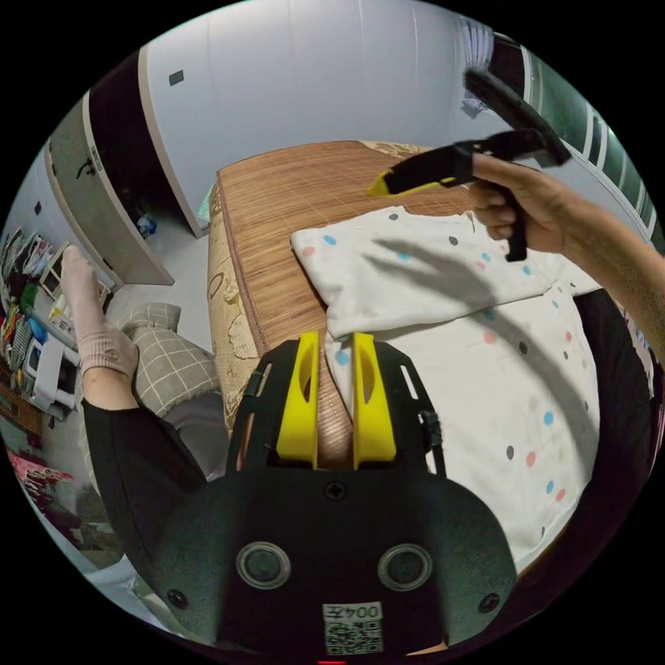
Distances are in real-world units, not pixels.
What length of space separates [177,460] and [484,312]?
0.59 metres

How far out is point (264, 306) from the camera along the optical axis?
1.034 feet

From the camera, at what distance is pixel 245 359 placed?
27.8 cm

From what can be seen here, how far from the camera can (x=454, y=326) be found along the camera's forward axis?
0.29 m

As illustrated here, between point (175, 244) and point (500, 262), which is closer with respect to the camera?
point (500, 262)

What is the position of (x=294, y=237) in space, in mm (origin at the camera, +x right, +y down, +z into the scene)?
(-82, -204, 360)

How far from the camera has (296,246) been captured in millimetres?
360

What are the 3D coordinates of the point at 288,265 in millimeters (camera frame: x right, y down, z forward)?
(-91, -144, 363)

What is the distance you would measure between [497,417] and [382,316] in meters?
0.24

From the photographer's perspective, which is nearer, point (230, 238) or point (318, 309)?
point (318, 309)

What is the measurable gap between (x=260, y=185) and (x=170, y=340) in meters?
0.68

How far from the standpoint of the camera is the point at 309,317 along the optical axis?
304mm

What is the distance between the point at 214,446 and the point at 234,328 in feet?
1.65

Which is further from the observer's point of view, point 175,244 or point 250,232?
point 175,244

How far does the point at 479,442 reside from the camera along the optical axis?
20.5cm

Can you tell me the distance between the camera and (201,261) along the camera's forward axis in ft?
5.17

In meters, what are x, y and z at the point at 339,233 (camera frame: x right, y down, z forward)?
(0.009, -0.225, 0.381)

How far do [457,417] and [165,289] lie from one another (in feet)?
7.36

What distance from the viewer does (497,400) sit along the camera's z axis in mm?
231

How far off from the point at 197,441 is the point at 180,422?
0.13 meters

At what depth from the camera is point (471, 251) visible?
1.250ft

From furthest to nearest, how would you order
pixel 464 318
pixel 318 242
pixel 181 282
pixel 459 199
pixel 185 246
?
pixel 185 246
pixel 181 282
pixel 459 199
pixel 318 242
pixel 464 318

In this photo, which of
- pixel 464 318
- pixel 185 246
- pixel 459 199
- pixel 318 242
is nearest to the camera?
pixel 464 318
